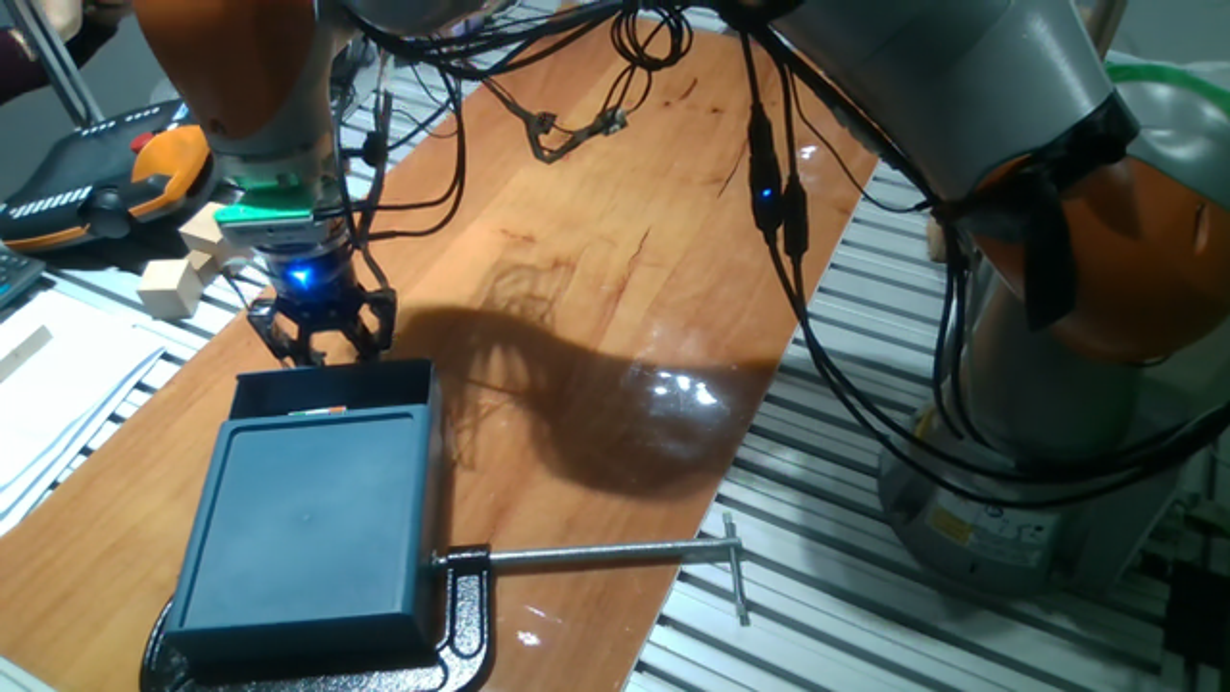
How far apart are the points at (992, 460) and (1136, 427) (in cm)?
10.4
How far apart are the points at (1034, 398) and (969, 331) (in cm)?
7.2
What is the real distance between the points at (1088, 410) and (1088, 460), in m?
0.038
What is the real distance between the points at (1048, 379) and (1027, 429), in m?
0.040
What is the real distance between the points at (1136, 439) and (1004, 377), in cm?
10.6
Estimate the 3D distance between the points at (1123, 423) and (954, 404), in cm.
11.7
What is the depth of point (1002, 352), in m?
0.676
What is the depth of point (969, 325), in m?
0.701
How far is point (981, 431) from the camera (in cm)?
68.1
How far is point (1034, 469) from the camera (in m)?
0.668
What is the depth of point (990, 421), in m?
0.674
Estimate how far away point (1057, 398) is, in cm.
65.6
